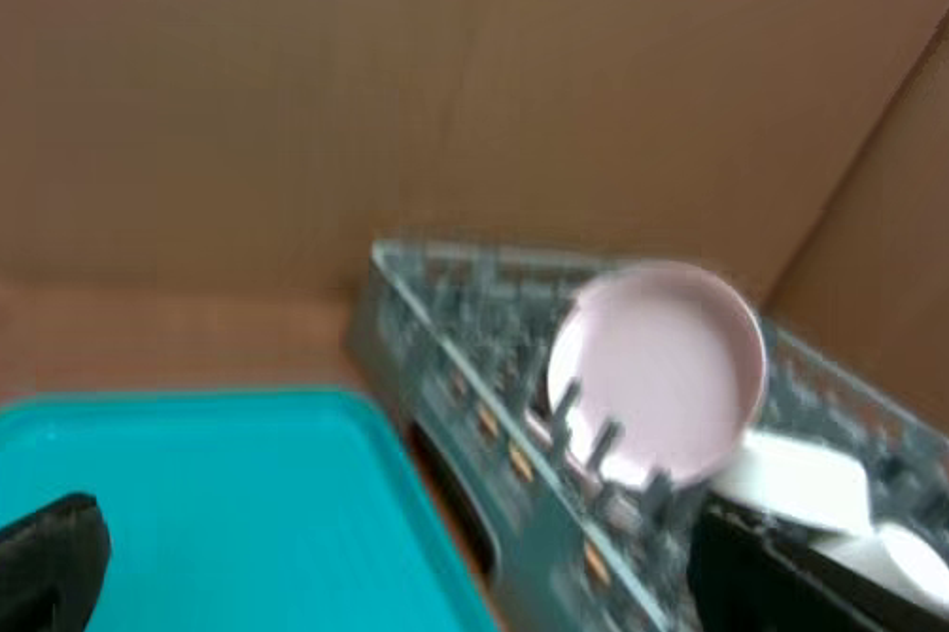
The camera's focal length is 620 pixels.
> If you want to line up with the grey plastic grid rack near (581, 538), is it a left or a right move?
right
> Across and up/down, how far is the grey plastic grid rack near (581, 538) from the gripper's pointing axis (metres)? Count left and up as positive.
(-0.107, -0.208)
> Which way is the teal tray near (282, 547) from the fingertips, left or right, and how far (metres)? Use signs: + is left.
0.078
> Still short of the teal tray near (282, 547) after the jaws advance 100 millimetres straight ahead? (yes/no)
yes
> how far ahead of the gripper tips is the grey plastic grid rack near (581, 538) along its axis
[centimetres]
19.5
